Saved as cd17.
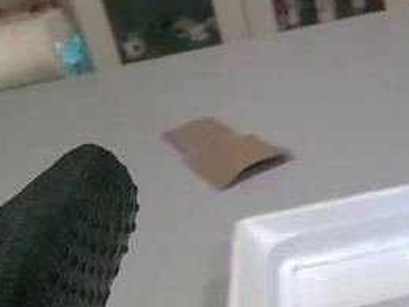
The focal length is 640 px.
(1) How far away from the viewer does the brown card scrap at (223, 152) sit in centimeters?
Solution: 53
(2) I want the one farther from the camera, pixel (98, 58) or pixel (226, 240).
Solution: pixel (98, 58)
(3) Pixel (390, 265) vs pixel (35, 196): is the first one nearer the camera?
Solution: no
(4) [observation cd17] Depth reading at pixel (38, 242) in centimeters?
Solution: 8
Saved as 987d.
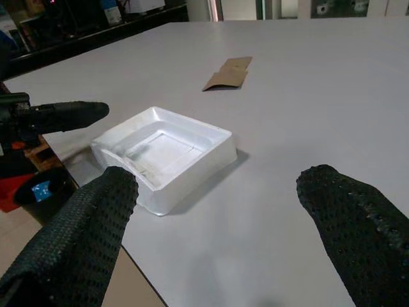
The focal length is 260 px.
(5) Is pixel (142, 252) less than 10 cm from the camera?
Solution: no
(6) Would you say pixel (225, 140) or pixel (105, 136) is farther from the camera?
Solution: pixel (105, 136)
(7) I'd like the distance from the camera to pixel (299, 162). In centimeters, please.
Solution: 24
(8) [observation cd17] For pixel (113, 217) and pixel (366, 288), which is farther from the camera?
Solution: pixel (366, 288)
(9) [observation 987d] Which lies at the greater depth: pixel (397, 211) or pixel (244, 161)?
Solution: pixel (244, 161)
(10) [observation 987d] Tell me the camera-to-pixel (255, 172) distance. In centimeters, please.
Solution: 24
